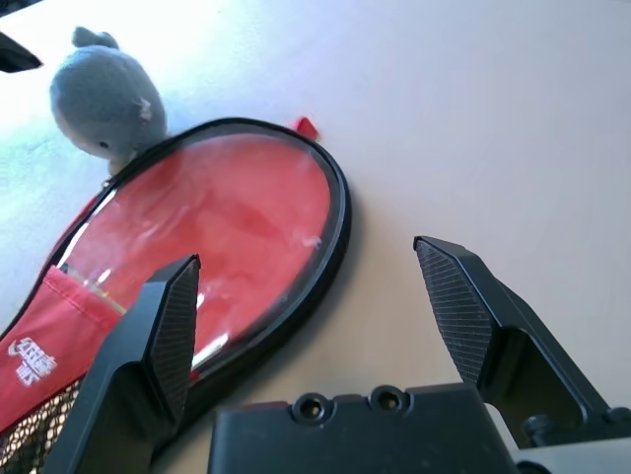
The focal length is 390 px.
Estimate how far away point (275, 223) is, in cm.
22.4
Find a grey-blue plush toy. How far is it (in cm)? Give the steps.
Location: (105, 103)
Edge pixels: (67, 137), (139, 64)
Apparent size = √((139 − 67)² + (137 − 64)²) = 103 px
True size ≈ 7.3 cm
Depth = focal length × true size ÷ apparent size = 390 × 7.3 ÷ 103 = 27.6 cm
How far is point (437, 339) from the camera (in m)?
0.18
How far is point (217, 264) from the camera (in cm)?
21.6
